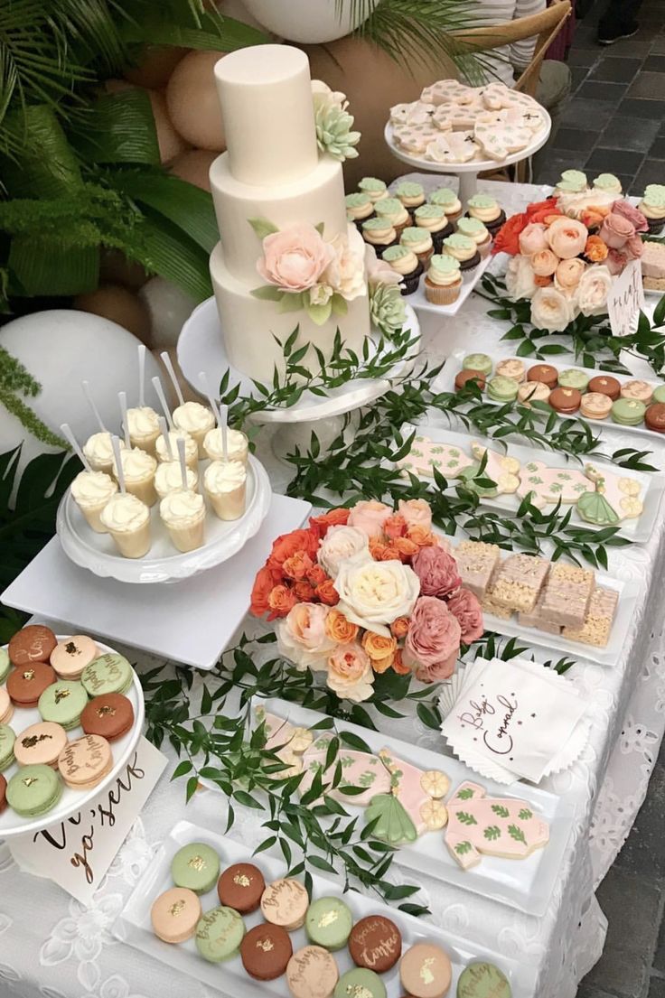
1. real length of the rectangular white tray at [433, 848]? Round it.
0.4 metres.
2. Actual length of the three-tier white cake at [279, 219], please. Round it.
0.4 metres.
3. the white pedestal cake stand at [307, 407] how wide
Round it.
0.3 metres.
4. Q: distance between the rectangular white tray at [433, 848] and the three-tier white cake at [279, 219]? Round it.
0.8 metres.
